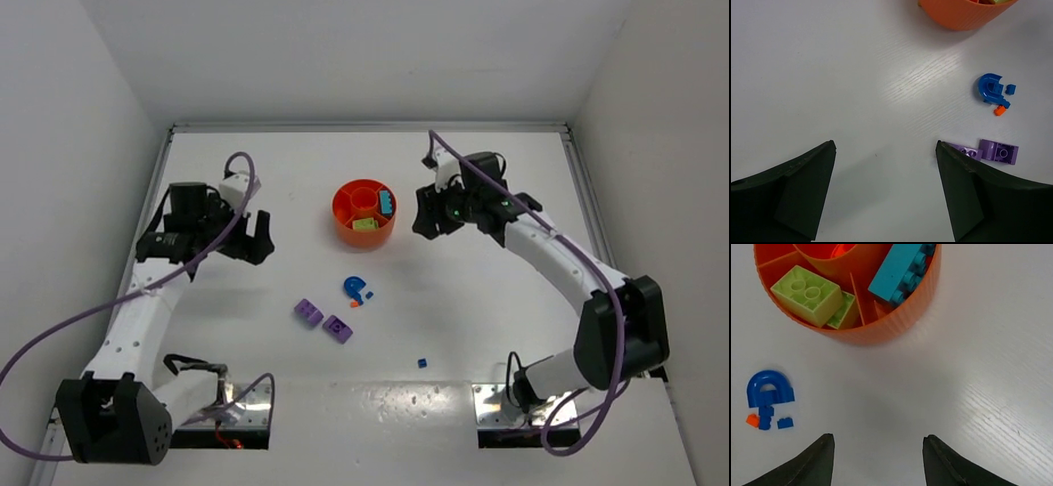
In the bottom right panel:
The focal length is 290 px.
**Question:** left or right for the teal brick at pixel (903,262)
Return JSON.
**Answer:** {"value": "right"}

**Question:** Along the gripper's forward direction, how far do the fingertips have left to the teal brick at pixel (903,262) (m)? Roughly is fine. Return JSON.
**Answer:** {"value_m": 0.13}

